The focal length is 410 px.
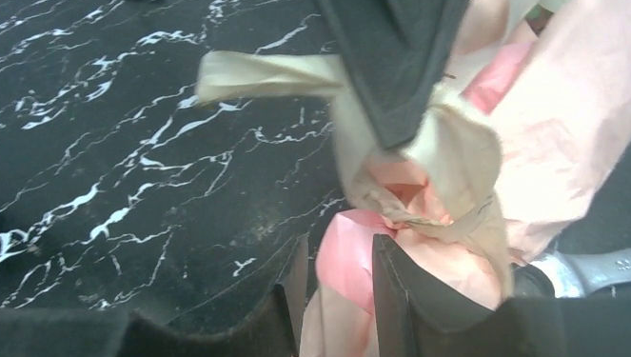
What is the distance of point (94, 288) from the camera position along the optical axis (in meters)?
0.26

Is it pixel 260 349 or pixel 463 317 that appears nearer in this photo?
pixel 463 317

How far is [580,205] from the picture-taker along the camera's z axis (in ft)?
0.67

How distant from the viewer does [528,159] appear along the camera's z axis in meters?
0.21

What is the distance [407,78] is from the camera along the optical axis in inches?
5.59

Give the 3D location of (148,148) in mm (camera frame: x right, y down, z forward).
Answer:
(-127, -22, 325)

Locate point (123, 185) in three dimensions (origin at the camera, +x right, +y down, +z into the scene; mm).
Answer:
(-138, 5, 308)

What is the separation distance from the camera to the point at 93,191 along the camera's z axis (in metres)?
0.31

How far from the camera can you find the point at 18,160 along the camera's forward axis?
1.102 ft

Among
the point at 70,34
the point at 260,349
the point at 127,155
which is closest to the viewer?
the point at 260,349

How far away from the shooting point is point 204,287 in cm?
25.2

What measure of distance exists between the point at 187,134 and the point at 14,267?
0.465 ft

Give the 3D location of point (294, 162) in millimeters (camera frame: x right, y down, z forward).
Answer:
(-14, -11, 299)

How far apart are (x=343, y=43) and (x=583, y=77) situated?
16.2cm

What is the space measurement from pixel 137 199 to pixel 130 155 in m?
0.04

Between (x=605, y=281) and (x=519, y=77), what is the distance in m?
0.12

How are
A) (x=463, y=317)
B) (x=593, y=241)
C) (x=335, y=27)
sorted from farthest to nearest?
(x=593, y=241) → (x=335, y=27) → (x=463, y=317)

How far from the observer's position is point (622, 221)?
23.9 cm

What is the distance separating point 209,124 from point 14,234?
0.15 metres

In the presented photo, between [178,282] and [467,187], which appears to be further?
[178,282]

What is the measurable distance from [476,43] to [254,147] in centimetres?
16.8

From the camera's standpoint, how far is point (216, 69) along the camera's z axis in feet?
0.54
